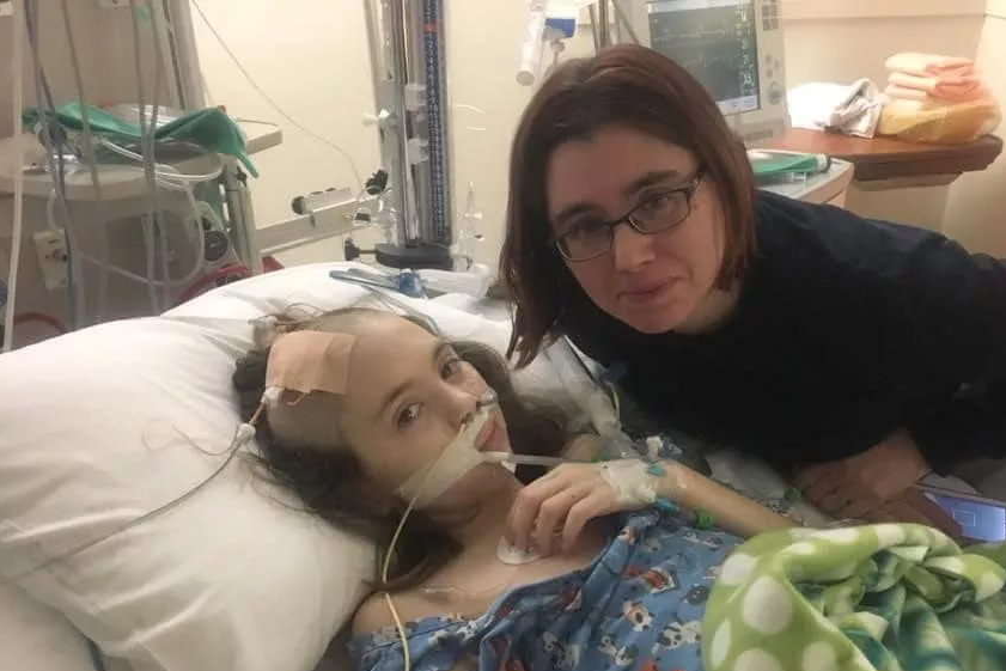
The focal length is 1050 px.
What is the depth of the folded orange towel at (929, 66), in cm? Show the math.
Edge pixels: (886, 60), (973, 70)
True size ≈ 22.0 cm
Size in pixels = √((973 - 886)² + (70 - 60)²) = 88 px
Depth = focal length · true size / size in pixels = 1050 · 22.0 / 88 = 262.5 cm
